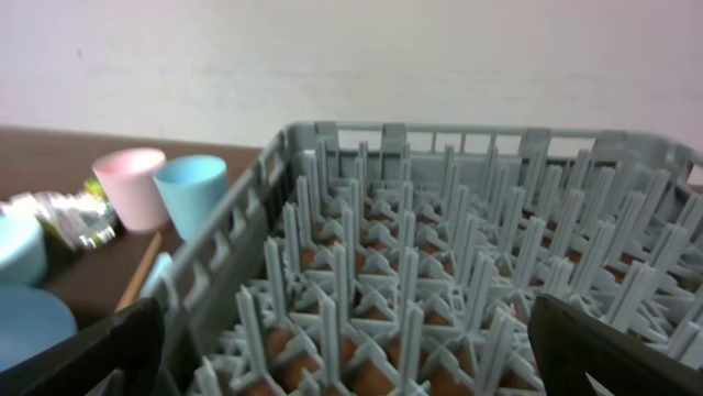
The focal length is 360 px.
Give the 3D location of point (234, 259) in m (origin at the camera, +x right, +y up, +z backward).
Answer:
(-0.101, -0.056, -0.317)

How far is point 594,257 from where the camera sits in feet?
0.994

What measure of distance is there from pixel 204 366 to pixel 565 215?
352 millimetres

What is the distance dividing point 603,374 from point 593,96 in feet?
1.875

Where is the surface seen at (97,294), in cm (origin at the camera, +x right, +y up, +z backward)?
(-24.5, -9.6, -34.5)

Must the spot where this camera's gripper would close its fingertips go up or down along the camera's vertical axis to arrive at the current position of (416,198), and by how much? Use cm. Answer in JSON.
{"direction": "up", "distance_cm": 3.2}

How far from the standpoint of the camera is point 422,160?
496mm

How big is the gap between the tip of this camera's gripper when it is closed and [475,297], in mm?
210

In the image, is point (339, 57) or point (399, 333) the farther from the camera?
point (339, 57)

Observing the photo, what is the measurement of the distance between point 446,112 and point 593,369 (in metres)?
0.541

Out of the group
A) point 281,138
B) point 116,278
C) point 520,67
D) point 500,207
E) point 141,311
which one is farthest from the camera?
point 520,67

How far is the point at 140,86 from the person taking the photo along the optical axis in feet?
2.238

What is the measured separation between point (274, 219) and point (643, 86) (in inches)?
21.06

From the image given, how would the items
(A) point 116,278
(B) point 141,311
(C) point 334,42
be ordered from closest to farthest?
1. (B) point 141,311
2. (A) point 116,278
3. (C) point 334,42

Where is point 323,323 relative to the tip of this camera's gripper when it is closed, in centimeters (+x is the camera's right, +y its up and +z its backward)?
(-1.6, -5.1, -14.4)

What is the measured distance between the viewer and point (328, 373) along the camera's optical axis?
0.254 metres

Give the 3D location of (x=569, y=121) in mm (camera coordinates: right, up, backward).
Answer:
(335, 112, -535)

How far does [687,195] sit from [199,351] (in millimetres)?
499

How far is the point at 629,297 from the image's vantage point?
276 mm

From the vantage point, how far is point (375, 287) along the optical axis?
34.7 centimetres

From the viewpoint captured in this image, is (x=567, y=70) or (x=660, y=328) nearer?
(x=660, y=328)

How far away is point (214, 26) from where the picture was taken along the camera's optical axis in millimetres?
592

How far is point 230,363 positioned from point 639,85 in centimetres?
61.2

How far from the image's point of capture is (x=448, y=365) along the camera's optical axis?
266 millimetres

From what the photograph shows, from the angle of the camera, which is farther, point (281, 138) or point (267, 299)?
point (281, 138)

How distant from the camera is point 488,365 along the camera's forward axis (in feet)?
0.785

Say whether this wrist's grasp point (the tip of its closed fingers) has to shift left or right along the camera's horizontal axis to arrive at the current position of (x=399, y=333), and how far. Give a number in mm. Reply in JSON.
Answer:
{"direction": "right", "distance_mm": 43}
